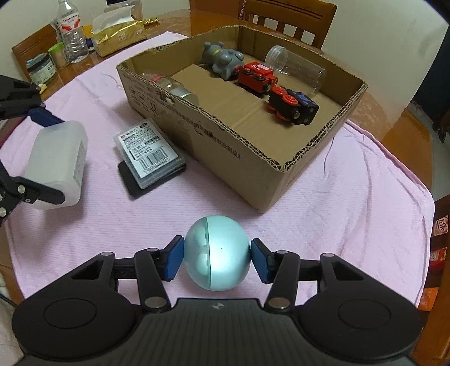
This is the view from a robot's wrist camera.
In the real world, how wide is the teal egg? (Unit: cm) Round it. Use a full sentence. The breadth of the teal egg is about 4 cm.
